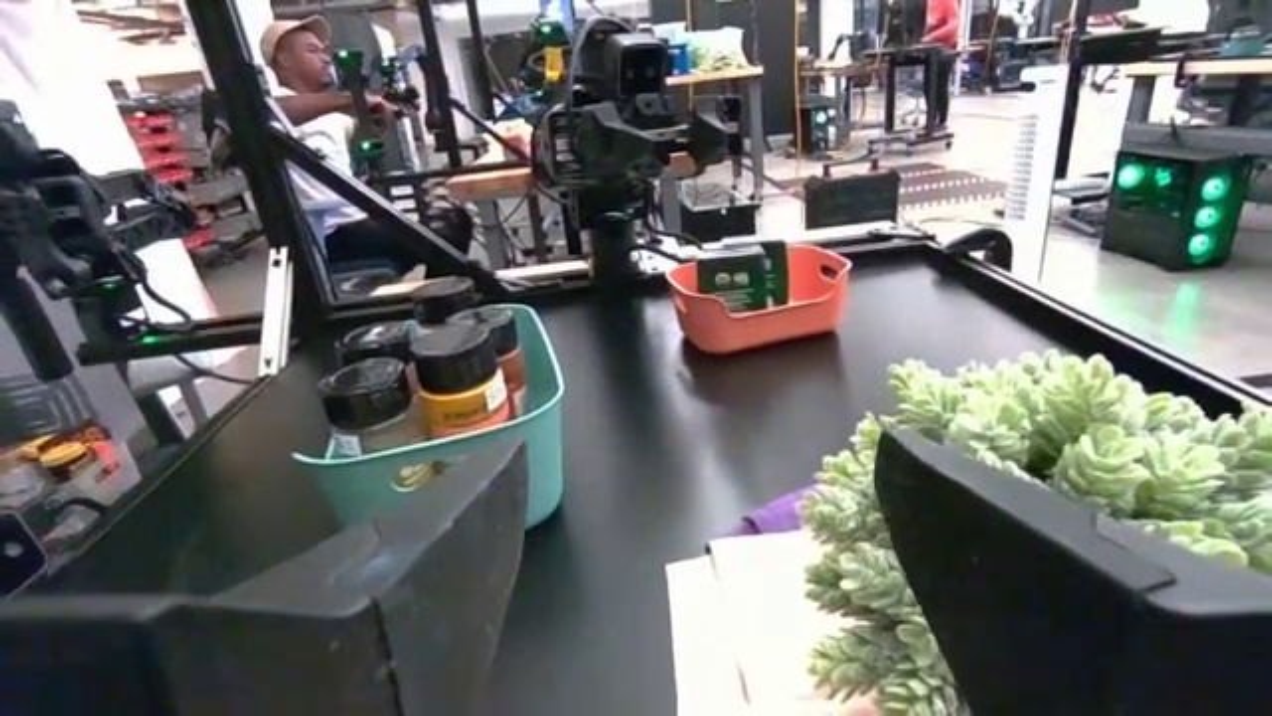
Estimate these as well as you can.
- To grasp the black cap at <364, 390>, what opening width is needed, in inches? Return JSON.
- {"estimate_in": 1.7}
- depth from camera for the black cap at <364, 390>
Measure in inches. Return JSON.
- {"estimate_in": 13.3}
